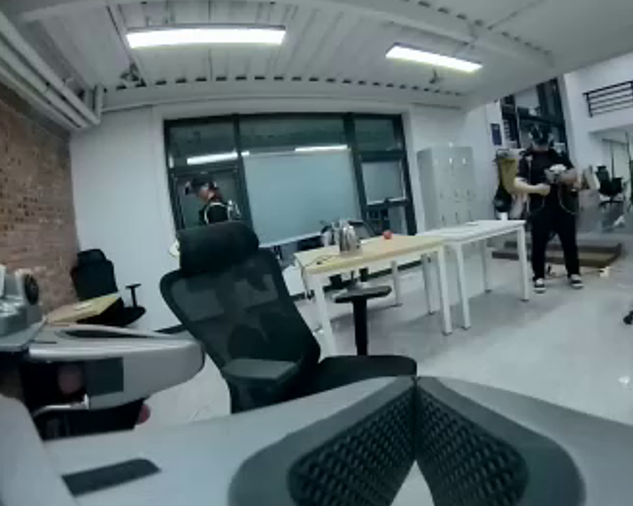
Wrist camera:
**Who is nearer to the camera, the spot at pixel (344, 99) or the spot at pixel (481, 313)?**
The spot at pixel (481, 313).

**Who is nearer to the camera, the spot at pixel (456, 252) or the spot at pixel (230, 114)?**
The spot at pixel (456, 252).

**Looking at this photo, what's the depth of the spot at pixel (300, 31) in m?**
2.60 metres.

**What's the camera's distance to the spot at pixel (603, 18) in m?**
1.57 metres.

